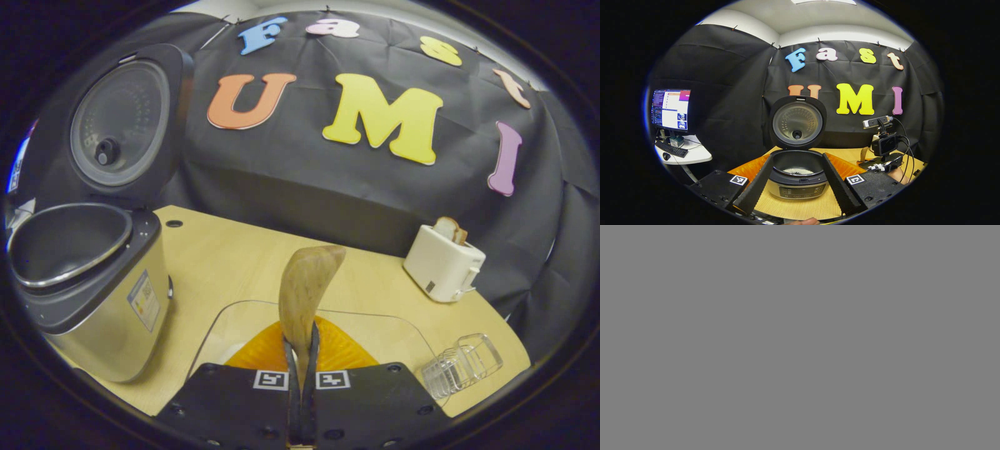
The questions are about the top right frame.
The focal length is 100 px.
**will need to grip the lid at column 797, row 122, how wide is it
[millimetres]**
223 mm.

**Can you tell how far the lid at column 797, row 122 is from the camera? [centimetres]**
40.6 cm.

